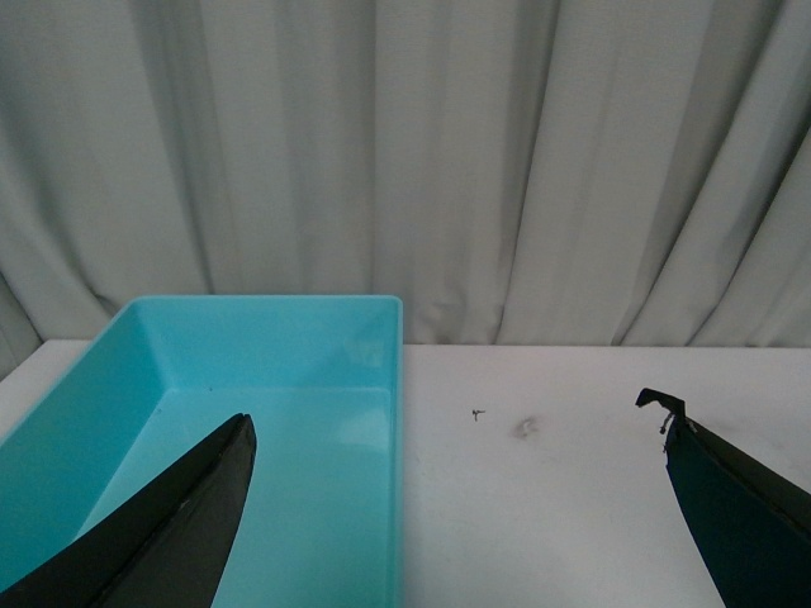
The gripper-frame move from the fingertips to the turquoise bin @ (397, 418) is 0.014 metres left, 0.157 metres down and 0.175 metres forward.
